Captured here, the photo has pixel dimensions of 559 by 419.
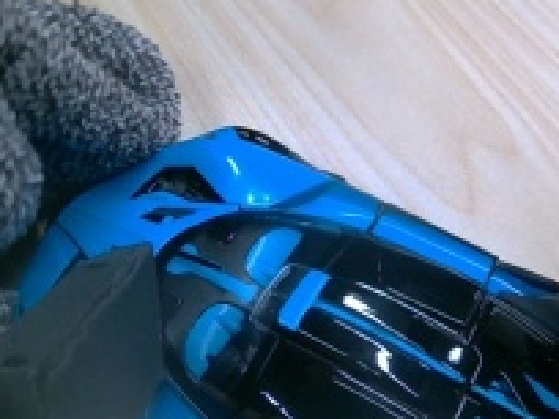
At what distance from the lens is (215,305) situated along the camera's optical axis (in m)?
0.11

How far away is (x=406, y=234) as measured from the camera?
11.3 centimetres

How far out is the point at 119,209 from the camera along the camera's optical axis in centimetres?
12.7

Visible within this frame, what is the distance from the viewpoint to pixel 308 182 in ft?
0.40

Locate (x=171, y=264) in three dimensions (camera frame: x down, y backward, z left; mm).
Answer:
(10, -115, 20)

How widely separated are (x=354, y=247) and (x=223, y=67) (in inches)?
3.62

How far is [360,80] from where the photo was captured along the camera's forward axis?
172mm

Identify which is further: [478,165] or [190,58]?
[190,58]

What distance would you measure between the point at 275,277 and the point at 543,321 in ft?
0.15

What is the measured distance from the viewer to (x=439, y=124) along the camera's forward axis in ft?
0.53

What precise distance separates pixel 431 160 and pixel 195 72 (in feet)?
0.24

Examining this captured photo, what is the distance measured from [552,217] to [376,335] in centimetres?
7.6

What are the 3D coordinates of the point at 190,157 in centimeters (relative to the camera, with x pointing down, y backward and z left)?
(-1.1, -13.1, 1.9)

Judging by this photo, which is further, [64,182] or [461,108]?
[461,108]

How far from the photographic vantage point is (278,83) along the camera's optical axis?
0.17m

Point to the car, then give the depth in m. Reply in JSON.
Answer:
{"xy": [327, 225], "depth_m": 0.116}

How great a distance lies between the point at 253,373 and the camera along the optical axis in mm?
95

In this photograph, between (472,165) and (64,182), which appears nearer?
(64,182)
